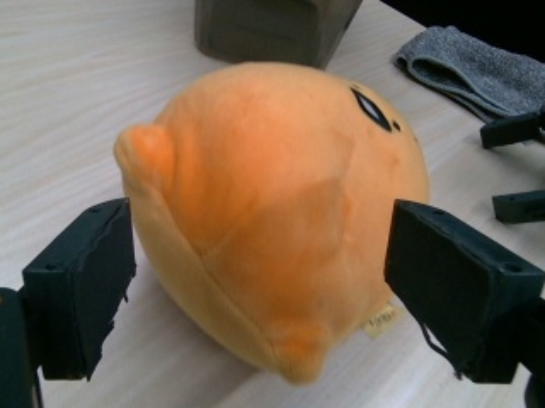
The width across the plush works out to 11.3 cm.
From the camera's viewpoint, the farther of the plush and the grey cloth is the grey cloth.
